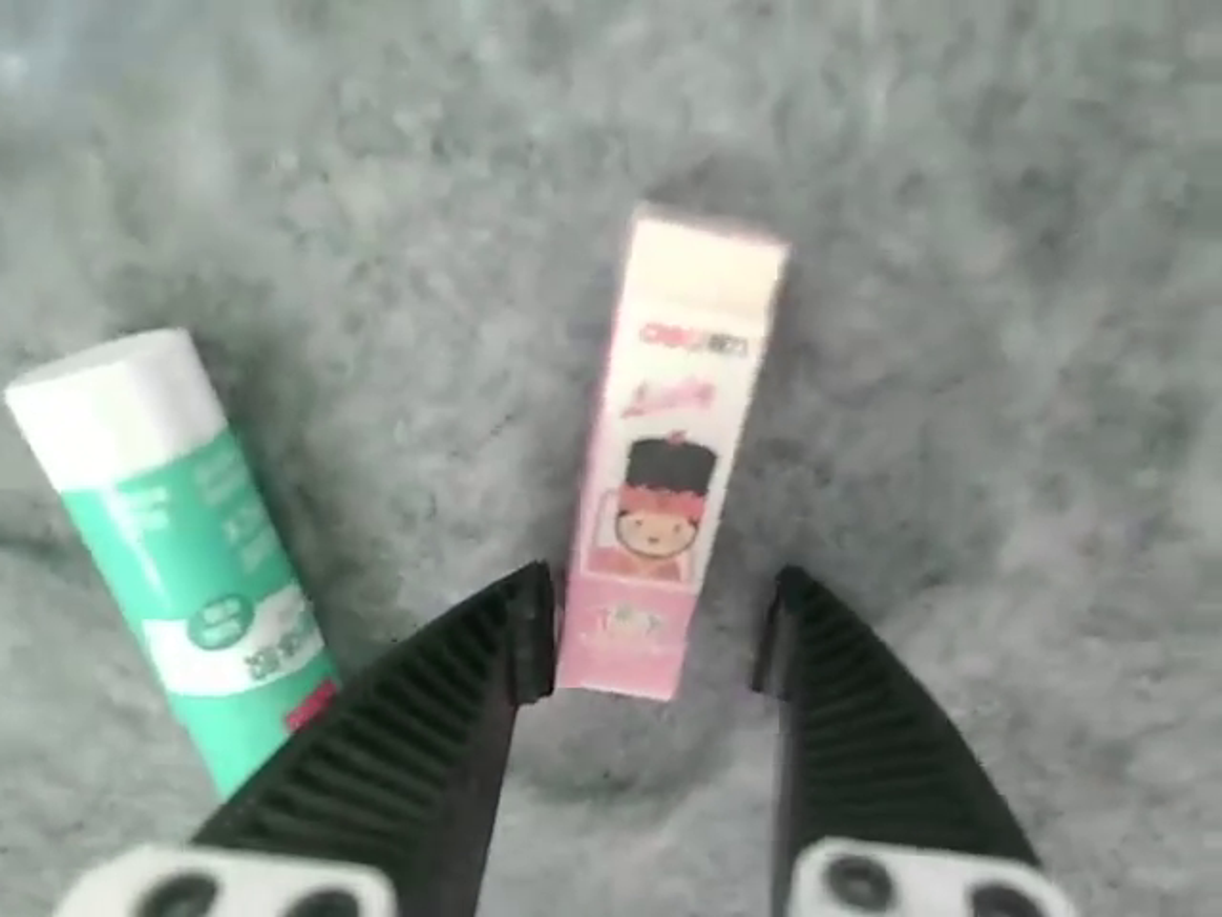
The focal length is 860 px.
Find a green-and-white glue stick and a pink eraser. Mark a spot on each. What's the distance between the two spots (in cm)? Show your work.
Green-and-white glue stick: pixel (125, 428), depth ≈ 10.0 cm
Pink eraser: pixel (701, 277), depth ≈ 8.9 cm
Difference across the image ≈ 6.8 cm
Depth difference = 10.0 - 8.9 = 1.1 cm
Straight-line distance = √(difference across the image² + depth difference²) = √(6.8² + 1.1²) = 6.9 cm
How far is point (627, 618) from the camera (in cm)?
11.5
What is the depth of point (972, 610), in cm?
12.4
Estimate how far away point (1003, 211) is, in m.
0.102
